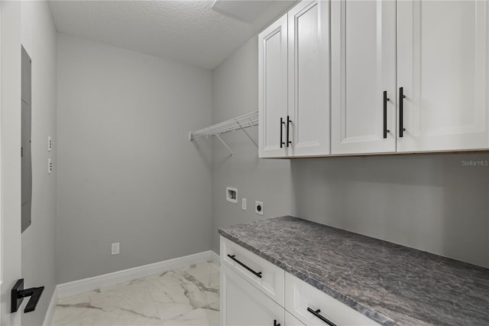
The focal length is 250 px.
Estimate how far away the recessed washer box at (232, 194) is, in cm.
277.7
